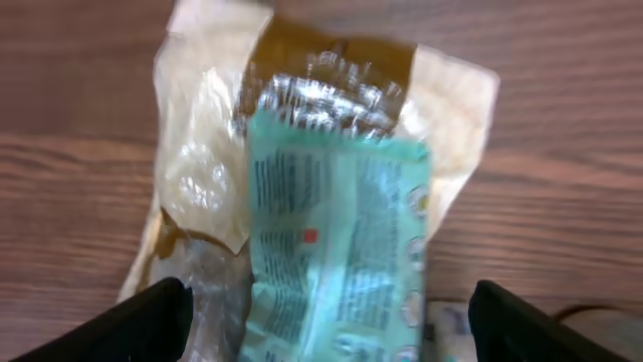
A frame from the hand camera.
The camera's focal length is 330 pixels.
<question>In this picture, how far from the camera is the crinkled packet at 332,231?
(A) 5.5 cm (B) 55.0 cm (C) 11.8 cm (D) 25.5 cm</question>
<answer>C</answer>
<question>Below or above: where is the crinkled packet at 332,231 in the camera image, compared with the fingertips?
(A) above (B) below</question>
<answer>A</answer>
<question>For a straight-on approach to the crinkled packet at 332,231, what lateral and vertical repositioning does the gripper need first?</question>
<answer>0.4 cm to the right and 0.4 cm up</answer>
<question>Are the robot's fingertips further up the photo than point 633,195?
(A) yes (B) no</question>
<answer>B</answer>
